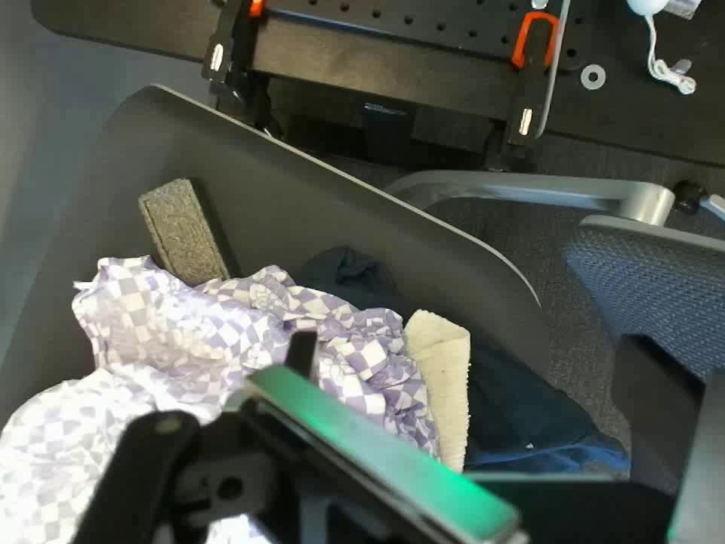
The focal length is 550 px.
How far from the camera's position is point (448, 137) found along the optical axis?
1.11 metres

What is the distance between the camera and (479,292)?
46.7 centimetres

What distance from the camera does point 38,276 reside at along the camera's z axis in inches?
20.09

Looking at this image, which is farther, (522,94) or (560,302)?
(560,302)

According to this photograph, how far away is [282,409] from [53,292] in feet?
1.59

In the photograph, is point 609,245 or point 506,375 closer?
point 609,245

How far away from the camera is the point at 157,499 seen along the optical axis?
0.08m

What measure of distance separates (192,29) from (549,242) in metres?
0.91

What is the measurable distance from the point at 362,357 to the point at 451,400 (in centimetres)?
9.1

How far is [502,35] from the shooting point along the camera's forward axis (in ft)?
1.42

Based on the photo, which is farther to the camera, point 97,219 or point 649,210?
point 97,219

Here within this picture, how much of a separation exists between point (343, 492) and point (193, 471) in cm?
2.4

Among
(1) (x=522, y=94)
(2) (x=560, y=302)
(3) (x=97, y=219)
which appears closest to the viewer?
(1) (x=522, y=94)

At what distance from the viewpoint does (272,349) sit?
15.26 inches

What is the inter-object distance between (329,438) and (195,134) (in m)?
0.43

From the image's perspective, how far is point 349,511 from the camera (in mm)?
90

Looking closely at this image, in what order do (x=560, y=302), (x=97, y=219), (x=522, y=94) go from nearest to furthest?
(x=522, y=94), (x=97, y=219), (x=560, y=302)

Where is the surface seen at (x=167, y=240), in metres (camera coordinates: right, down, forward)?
(-0.158, -0.025, 0.450)

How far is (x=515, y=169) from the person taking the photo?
1.548ft

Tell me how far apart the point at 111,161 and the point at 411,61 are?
27.4 centimetres

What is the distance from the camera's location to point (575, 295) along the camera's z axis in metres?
1.18

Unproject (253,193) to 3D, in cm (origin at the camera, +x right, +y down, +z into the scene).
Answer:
(-9.2, -6.7, 47.0)

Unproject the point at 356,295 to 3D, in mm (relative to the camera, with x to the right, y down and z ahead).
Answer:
(-5, 18, 436)
